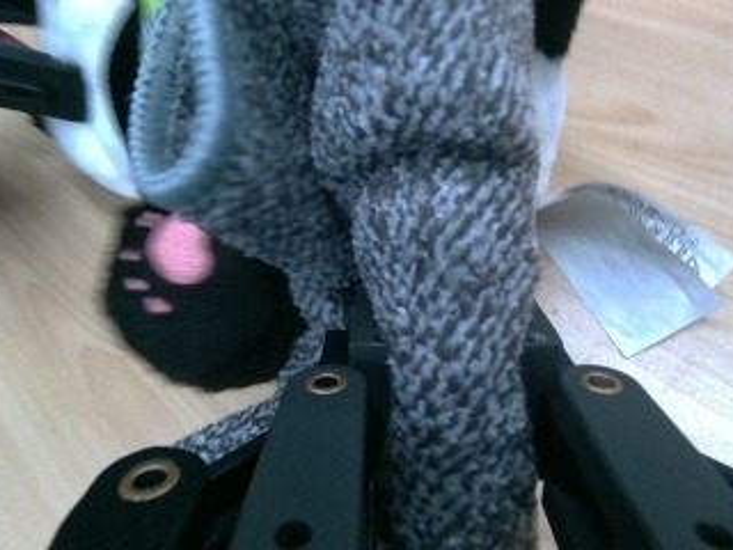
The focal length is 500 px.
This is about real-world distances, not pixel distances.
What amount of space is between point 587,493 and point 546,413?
0.047 ft

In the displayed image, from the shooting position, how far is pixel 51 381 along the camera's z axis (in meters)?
0.234

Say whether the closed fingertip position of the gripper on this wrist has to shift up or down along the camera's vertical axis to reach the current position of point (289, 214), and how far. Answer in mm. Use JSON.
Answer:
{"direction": "up", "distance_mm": 20}

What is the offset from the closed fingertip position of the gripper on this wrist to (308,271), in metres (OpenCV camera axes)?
(-0.028, -0.009, 0.002)

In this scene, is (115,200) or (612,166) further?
(115,200)

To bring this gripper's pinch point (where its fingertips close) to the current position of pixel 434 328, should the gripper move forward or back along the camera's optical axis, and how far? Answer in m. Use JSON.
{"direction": "back", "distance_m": 0.040}

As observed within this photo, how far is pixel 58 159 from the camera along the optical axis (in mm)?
299

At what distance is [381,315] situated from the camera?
78mm

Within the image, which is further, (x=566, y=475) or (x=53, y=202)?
(x=53, y=202)

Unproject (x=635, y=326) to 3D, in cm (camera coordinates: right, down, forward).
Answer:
(9.3, 1.8, 16.6)

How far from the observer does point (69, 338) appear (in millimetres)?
241

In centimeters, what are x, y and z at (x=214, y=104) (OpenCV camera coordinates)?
(-2.5, -2.8, 8.2)

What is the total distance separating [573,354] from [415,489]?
0.116 m

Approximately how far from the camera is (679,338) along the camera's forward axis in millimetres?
160

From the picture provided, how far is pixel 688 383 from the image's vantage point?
154mm

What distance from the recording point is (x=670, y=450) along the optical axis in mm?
58

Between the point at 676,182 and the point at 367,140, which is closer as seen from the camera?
the point at 367,140

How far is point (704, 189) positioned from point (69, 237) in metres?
0.296

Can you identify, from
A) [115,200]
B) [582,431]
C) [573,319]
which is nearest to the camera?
[582,431]

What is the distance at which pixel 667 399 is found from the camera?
0.154m

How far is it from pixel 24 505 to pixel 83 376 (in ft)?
0.178

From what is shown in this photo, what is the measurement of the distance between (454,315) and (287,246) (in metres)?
0.043

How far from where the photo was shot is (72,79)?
190mm

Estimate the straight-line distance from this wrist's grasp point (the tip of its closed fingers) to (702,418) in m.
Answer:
0.104

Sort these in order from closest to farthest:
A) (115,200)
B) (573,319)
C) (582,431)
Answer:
(582,431), (573,319), (115,200)

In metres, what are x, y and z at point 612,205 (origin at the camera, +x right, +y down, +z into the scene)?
(0.094, -0.027, 0.185)

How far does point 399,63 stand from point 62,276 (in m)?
0.249
